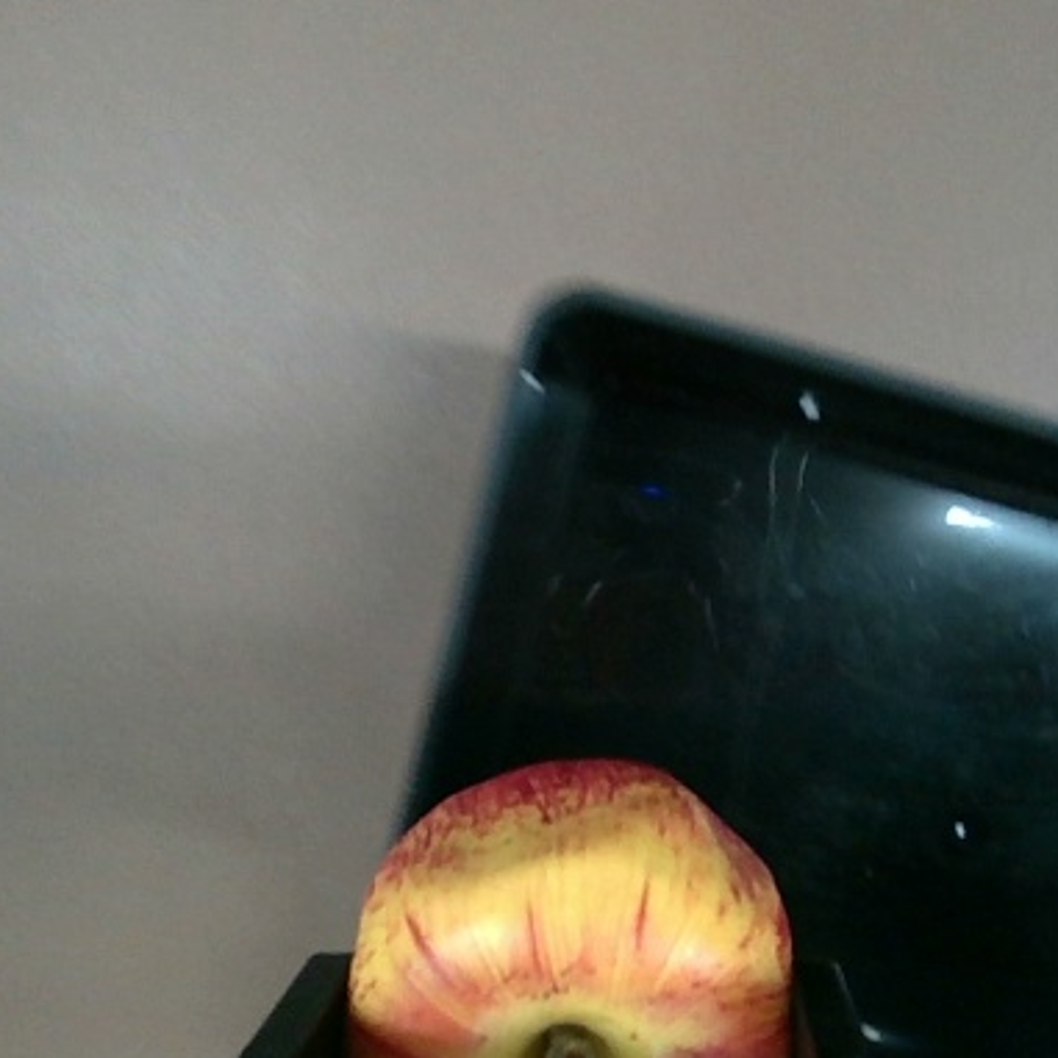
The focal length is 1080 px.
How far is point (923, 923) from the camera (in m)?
0.35
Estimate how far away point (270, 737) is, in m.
0.35
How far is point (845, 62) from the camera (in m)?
0.31
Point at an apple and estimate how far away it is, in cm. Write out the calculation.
Pixel: (570, 987)
Opposite edges: (351, 1026), (787, 1026)
Span in pixels = 787 − 351 = 436 px
Actual span ≈ 5.8 cm
Depth = focal length × actual span ÷ span in pixels = 1080 × 5.8 ÷ 436 = 14.4 cm
